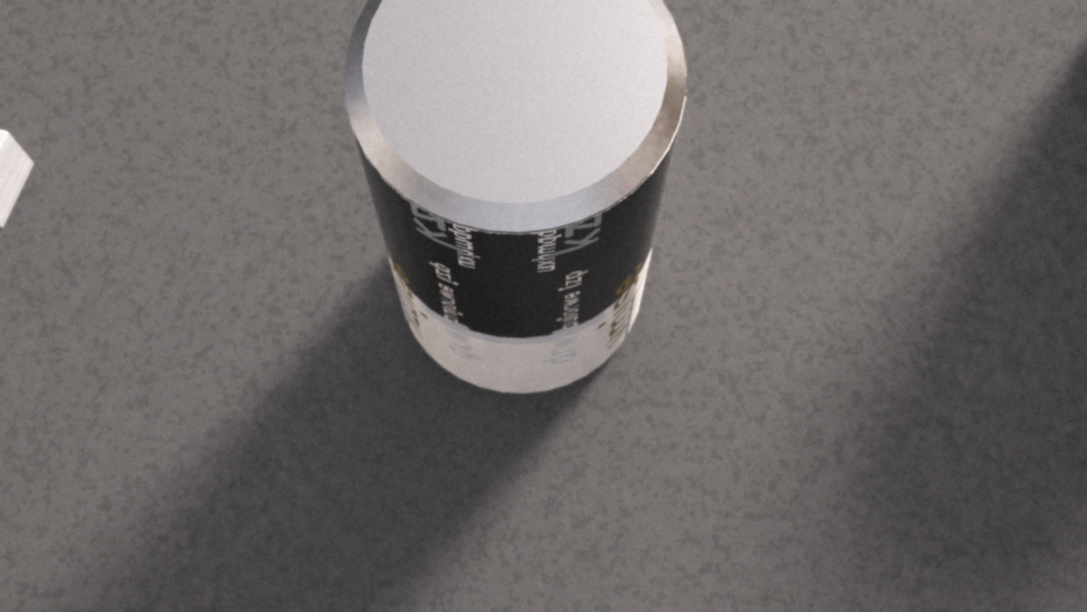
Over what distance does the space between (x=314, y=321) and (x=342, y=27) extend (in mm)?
90

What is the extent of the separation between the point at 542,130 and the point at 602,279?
0.048m

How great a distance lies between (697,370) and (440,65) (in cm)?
13.9

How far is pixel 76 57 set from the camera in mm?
398

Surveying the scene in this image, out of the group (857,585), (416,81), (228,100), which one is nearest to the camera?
(416,81)

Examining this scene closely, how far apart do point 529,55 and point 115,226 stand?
6.64 inches

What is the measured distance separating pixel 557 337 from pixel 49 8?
7.66 inches

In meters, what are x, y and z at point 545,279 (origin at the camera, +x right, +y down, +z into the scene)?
(0.000, -0.005, 0.280)

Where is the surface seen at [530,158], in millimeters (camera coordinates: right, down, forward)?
(-2, -27, 254)

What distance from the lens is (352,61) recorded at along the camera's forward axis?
10.36 inches

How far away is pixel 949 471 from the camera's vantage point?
36.0cm

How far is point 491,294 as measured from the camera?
0.945 feet

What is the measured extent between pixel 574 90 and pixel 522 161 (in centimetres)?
1.8

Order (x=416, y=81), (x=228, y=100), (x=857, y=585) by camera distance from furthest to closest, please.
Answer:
(x=228, y=100) → (x=857, y=585) → (x=416, y=81)

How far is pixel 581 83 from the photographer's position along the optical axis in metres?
0.259

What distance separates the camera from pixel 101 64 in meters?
0.397

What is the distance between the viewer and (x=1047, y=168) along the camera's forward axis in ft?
1.273

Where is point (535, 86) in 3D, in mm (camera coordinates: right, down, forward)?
(-2, -41, 259)

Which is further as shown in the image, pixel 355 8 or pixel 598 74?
pixel 355 8

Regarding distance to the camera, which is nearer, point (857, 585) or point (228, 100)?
point (857, 585)

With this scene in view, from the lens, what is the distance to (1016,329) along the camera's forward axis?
37.3cm

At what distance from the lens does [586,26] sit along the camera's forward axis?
0.263 m
